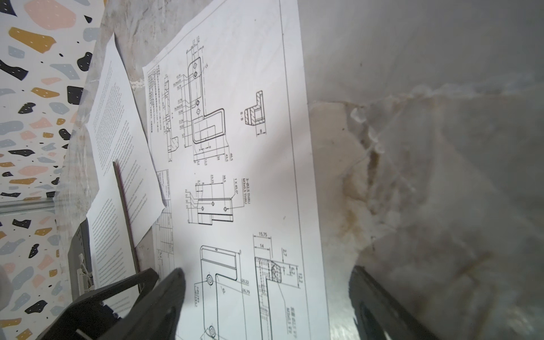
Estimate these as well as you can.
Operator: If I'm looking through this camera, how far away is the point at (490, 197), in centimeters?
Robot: 7.0
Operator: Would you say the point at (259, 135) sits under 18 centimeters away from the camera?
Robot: yes
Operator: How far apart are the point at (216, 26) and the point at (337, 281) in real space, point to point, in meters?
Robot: 0.193
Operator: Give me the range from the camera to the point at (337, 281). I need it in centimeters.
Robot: 10.2
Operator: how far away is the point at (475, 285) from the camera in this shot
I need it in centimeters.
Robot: 7.2
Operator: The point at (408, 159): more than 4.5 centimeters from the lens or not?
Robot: yes
